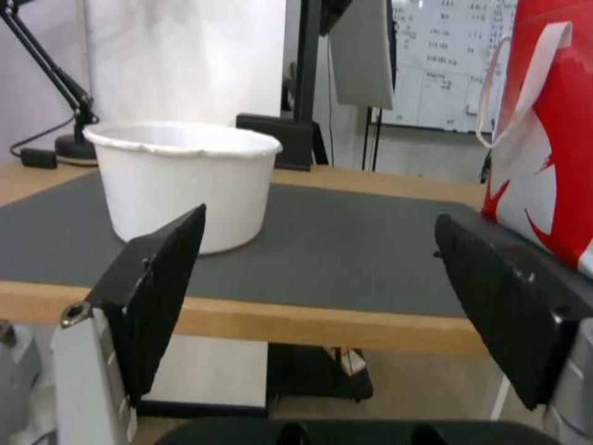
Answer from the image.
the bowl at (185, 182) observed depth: 31.1cm
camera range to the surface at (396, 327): 29.3cm
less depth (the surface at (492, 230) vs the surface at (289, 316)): the surface at (289, 316)
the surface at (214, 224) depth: 34.0cm
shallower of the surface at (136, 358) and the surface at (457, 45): the surface at (136, 358)
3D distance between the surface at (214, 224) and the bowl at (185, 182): 4.9cm
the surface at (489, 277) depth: 9.7cm
